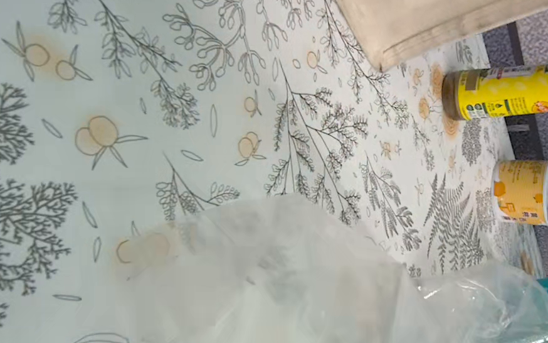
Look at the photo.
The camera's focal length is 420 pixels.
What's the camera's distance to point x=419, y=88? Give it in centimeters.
About 34cm from the camera.
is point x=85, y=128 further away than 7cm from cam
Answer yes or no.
Yes
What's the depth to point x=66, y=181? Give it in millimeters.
Around 166mm.
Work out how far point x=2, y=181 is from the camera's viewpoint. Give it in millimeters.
That's 154mm.
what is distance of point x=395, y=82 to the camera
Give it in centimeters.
Approximately 32cm.
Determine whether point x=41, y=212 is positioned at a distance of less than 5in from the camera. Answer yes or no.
No
